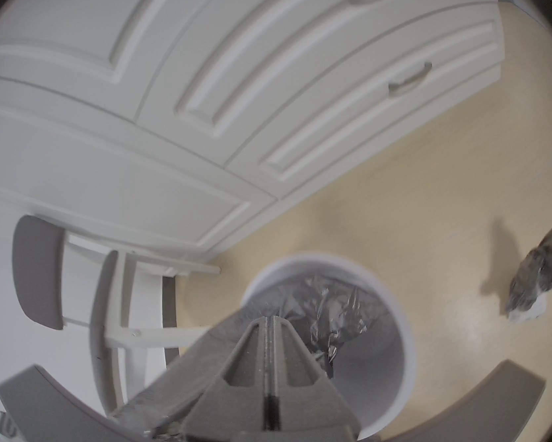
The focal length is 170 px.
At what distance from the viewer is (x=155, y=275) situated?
894 millimetres

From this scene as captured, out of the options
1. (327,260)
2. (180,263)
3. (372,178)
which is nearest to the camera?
(327,260)

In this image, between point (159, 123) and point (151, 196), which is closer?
point (159, 123)

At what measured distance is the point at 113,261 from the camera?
320mm

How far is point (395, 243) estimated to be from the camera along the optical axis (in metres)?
0.320

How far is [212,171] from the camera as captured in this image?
1.085ft

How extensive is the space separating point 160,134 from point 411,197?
501 mm

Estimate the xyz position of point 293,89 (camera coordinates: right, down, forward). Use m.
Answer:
(0.029, -0.202, 0.226)

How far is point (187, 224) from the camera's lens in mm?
468

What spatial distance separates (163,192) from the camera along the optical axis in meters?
0.339

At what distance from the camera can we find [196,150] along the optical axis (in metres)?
0.280

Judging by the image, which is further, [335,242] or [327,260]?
[335,242]

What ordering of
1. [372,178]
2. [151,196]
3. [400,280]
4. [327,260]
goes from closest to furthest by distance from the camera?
[327,260] → [400,280] → [151,196] → [372,178]

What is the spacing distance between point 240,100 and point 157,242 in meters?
0.528

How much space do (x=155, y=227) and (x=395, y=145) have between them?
692 millimetres

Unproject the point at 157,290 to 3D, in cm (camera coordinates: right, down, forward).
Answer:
(-73.8, 42.4, 86.7)

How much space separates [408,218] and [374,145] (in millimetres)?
183

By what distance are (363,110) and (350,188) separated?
19.4cm

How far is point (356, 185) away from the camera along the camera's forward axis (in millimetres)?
409

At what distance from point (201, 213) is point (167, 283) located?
839 millimetres

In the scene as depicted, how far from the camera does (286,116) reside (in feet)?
0.875

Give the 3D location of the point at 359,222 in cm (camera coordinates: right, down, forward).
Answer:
(19.9, 0.2, 38.5)

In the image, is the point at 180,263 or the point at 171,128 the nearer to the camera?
the point at 171,128
